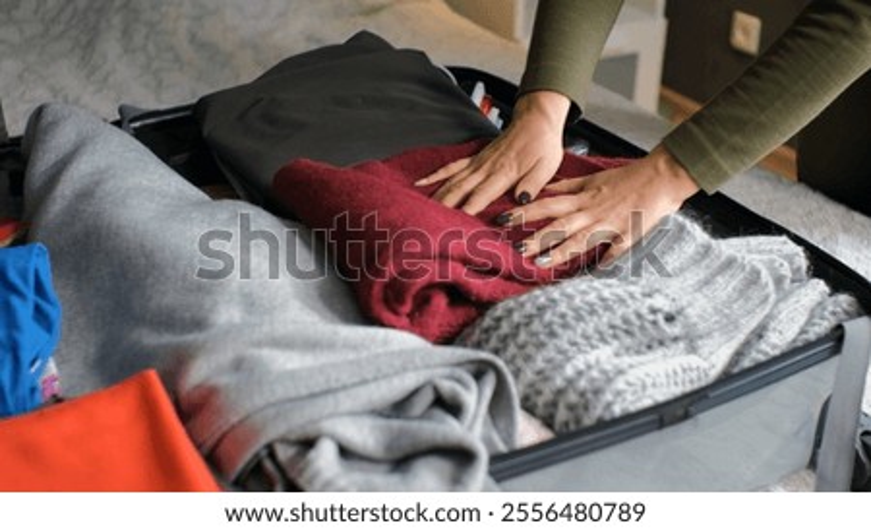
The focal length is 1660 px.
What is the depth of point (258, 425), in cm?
137.7
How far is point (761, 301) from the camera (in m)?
1.60
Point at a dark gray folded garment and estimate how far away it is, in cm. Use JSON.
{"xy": [246, 326], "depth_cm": 146.5}
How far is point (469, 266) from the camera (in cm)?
157.3
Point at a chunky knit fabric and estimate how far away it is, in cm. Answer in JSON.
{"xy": [657, 324], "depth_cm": 152.4}
